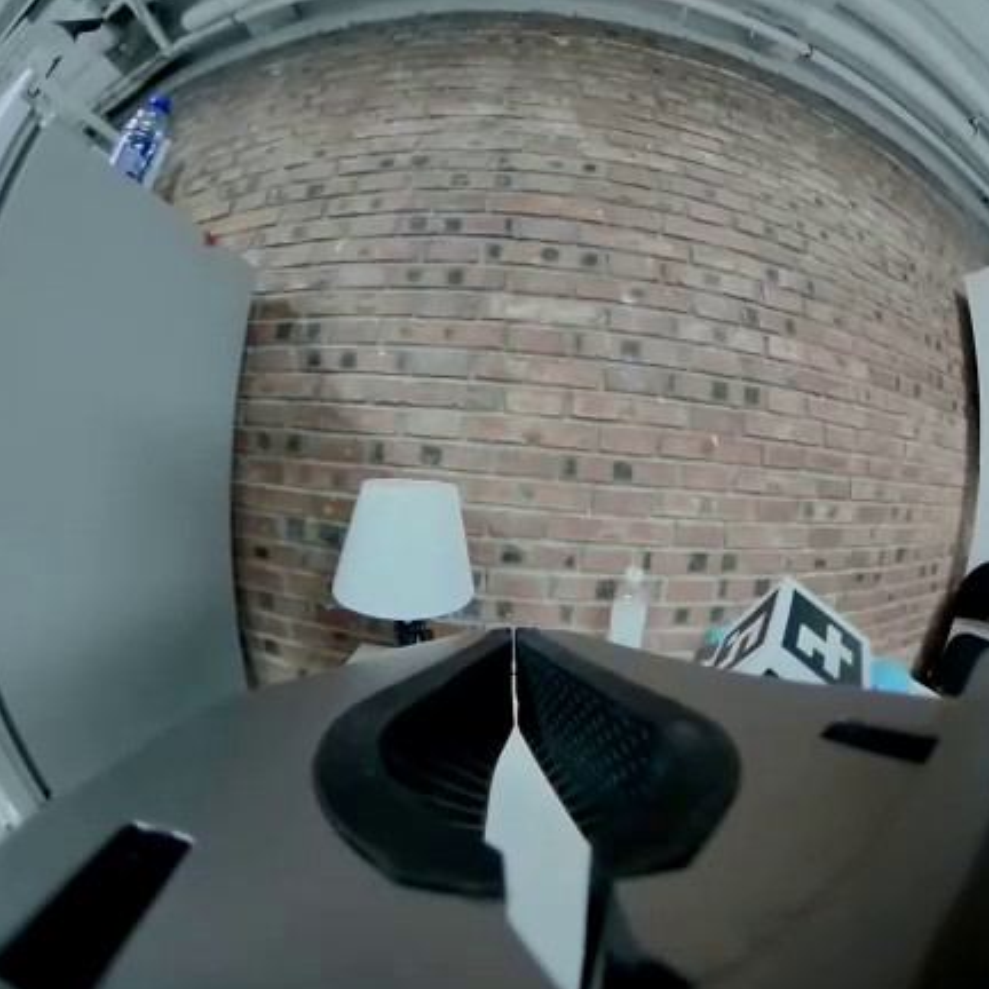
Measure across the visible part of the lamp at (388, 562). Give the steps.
True size: about 18.2 cm
Edge pixels: (339, 562), (468, 562)
Apparent size = 468 - 339 = 129 px
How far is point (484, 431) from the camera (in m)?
0.635
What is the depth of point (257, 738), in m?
0.042
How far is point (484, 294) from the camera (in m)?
0.626
